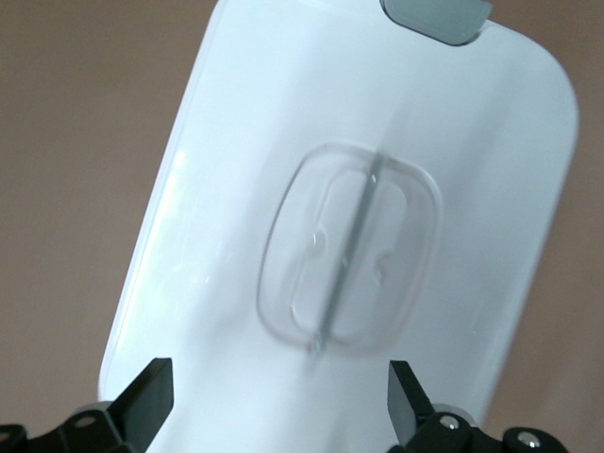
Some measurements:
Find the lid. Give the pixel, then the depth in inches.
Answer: (209, 237), 9.2 in
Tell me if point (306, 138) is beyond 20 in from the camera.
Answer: no
